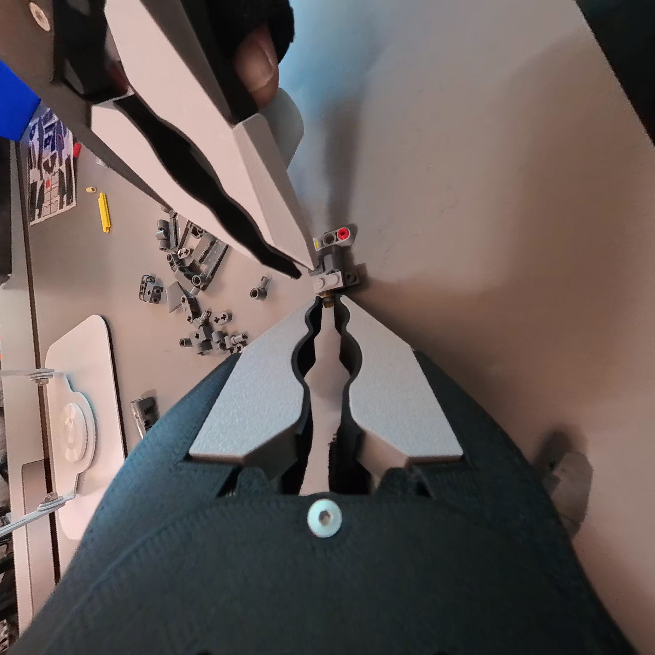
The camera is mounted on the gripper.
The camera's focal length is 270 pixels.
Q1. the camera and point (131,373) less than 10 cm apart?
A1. no

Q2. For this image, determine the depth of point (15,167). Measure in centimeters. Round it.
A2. about 44 cm

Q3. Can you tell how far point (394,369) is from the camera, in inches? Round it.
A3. about 3 in

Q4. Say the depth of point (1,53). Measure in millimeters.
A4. about 99 mm

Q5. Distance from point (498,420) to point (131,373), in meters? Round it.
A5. about 0.29 m

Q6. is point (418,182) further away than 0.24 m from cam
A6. no

